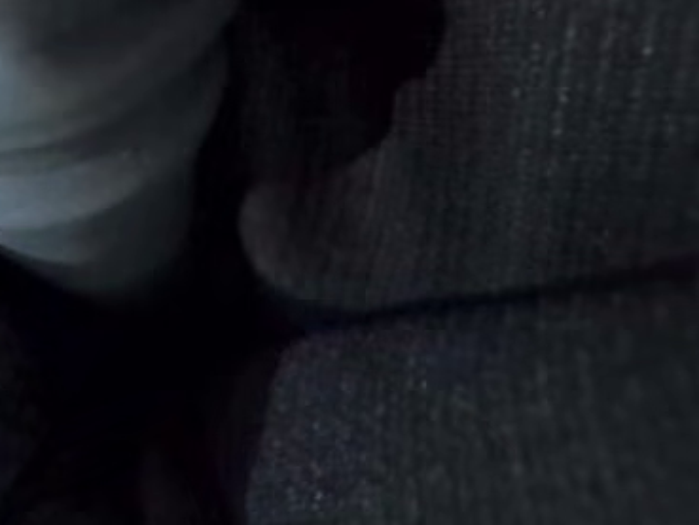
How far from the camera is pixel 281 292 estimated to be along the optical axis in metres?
0.07

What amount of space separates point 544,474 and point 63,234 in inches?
2.08

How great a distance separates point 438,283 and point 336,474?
0.02m

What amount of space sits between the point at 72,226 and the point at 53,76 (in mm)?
15

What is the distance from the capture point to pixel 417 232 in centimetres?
6.6

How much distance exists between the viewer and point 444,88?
0.211 feet

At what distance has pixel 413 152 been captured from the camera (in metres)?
0.07

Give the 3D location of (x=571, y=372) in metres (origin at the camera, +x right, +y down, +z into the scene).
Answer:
(0.021, 0.011, 0.061)

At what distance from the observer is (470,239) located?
0.212ft

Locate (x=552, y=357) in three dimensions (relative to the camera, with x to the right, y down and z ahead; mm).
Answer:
(20, 9, 62)

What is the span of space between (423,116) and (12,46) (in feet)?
0.13

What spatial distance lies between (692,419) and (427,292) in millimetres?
26

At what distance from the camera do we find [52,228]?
5.7cm

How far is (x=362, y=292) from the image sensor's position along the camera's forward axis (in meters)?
0.07

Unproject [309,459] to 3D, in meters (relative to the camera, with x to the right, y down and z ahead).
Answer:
(-0.004, 0.022, 0.065)

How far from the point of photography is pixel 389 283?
0.220ft

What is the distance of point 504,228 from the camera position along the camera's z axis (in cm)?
6.3
